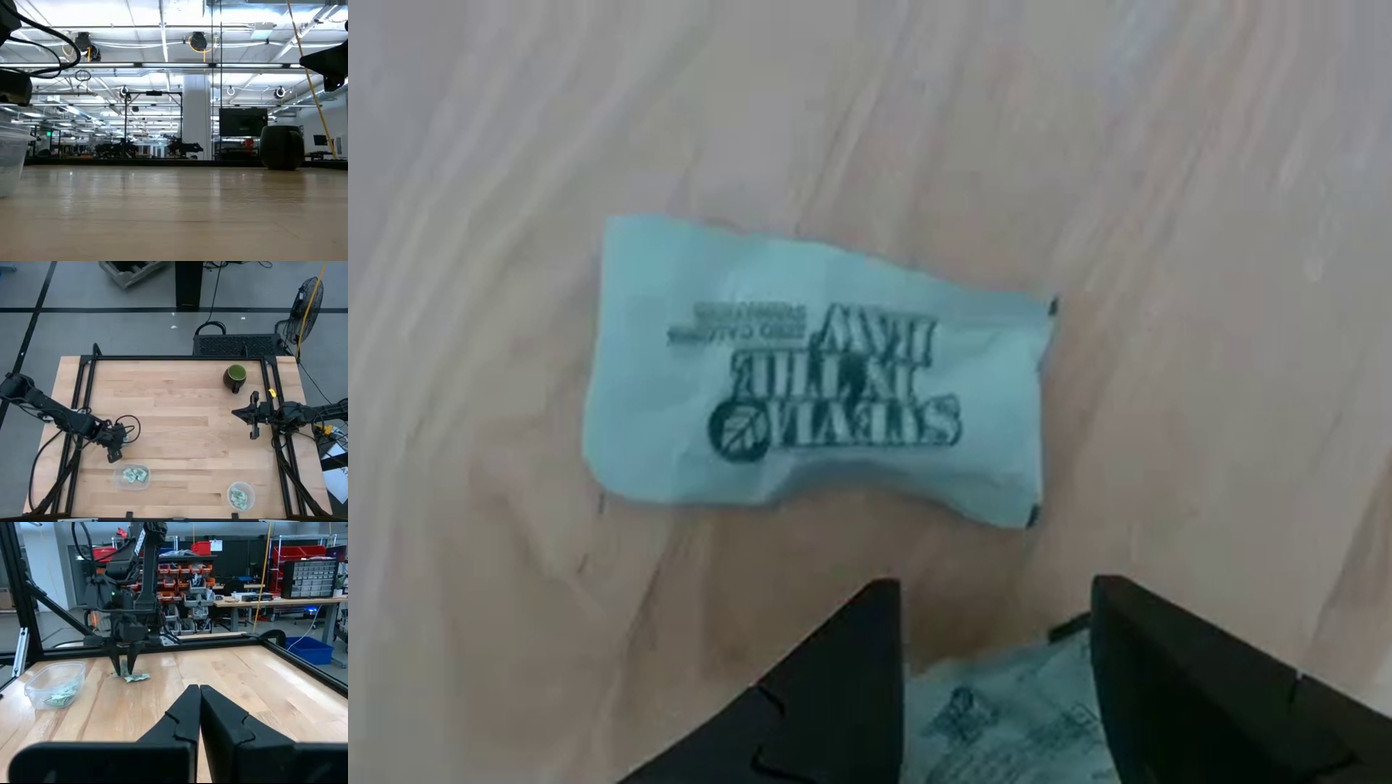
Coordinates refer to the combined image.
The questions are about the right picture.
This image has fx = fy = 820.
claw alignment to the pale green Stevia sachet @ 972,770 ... left by 0.3 centimetres, down by 2.2 centimetres
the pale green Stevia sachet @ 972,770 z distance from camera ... 11.0 centimetres
